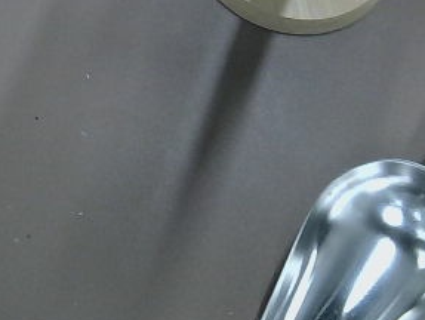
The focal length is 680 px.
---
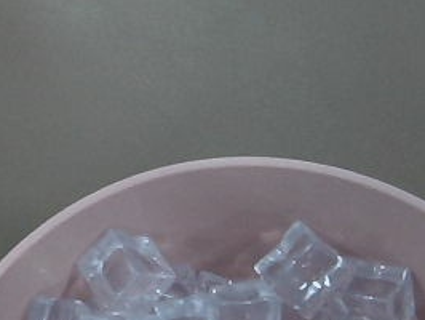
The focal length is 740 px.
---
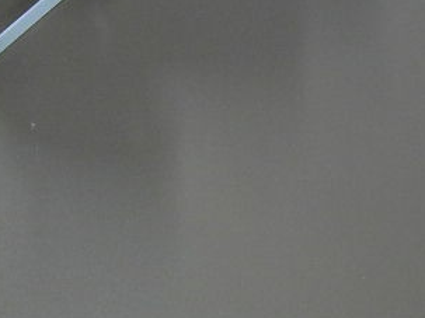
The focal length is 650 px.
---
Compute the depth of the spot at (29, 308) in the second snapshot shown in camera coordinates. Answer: approx. 24.0 centimeters
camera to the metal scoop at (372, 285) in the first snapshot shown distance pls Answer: approx. 40.6 centimeters
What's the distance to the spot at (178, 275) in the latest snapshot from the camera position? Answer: approx. 37.2 centimeters
